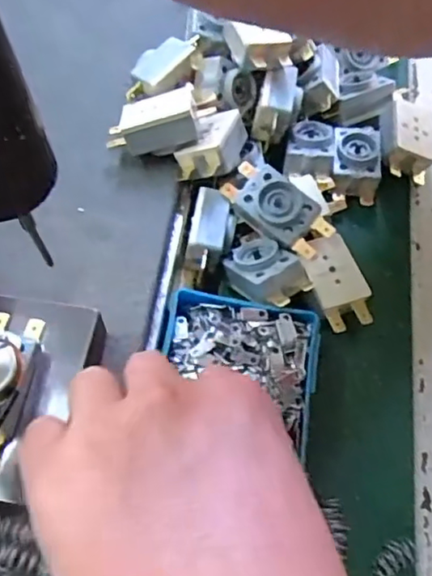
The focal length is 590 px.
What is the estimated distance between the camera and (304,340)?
0.276 m

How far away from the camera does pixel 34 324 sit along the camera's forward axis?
239mm

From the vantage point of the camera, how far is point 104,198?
1.000 ft

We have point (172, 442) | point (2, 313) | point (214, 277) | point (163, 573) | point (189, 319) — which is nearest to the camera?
point (163, 573)

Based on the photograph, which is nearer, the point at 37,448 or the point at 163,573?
the point at 163,573

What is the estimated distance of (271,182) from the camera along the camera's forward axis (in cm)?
29.4

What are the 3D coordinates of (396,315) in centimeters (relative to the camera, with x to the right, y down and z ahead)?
(9.4, 1.4, 31.1)

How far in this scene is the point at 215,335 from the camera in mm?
278

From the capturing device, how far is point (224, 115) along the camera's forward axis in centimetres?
31.4

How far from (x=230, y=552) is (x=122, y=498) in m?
0.031

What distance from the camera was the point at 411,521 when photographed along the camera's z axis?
0.259 m

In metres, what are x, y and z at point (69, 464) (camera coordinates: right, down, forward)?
(-0.041, 0.050, 0.163)

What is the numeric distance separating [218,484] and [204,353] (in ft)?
0.409

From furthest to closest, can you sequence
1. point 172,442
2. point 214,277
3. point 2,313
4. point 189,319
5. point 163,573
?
point 214,277 → point 189,319 → point 2,313 → point 172,442 → point 163,573

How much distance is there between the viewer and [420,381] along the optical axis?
0.291 metres

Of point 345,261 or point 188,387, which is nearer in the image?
point 188,387

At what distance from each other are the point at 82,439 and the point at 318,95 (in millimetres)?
255

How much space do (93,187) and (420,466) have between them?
210 millimetres

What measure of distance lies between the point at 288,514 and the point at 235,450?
0.83 inches

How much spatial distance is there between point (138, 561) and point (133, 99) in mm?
237

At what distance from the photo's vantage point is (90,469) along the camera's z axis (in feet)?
0.522

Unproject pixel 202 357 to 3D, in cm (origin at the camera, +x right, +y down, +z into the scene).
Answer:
(-0.7, 3.2, 27.5)
